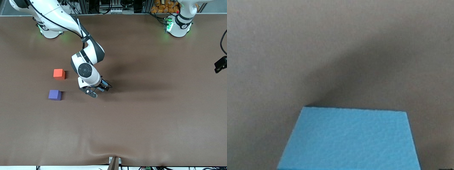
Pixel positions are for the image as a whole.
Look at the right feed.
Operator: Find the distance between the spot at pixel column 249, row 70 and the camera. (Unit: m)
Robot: 0.186 meters
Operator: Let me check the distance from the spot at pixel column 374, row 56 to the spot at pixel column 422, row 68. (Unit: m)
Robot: 0.027 meters
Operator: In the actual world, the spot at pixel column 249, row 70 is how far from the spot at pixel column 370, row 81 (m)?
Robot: 0.067 meters
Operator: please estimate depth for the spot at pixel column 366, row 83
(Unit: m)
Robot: 0.183 meters
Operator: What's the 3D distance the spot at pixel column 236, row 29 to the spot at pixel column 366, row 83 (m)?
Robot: 0.075 meters
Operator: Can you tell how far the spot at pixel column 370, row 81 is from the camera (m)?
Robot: 0.183 meters
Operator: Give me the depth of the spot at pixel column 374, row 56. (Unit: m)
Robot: 0.177 meters
